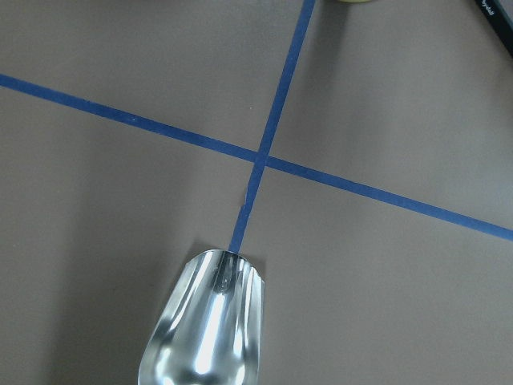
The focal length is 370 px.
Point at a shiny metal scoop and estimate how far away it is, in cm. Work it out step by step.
Location: (203, 342)
Edge pixels: (160, 317), (261, 320)
Size in pixels = sqrt((261 - 160)^2 + (320 - 317)^2) = 101 px
Actual size ≈ 8.8 cm
Distance from the camera = focal length * actual size / size in pixels = 370 * 8.8 / 101 = 32.2 cm
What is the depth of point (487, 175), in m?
0.357
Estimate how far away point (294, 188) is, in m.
0.342
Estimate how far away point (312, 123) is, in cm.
34.1
